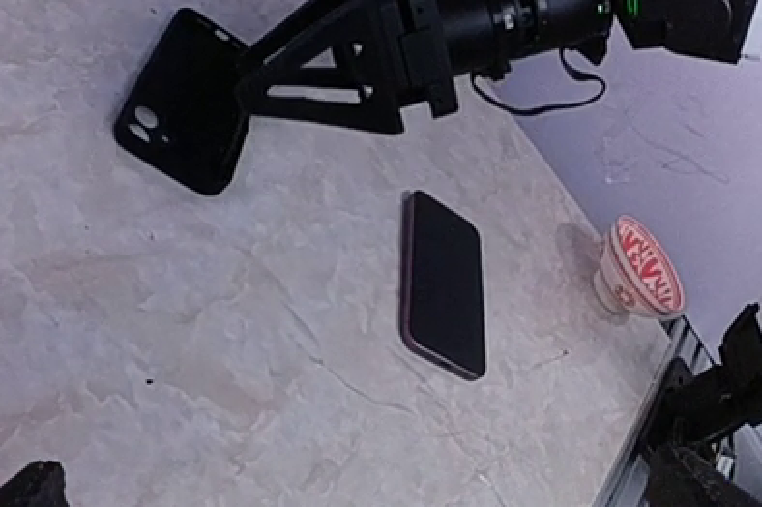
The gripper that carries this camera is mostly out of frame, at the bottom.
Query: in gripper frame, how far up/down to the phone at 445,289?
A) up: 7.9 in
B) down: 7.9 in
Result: B)
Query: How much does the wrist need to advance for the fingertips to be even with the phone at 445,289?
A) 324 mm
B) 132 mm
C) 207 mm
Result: A)
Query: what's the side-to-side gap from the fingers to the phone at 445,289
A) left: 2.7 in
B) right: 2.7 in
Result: B)
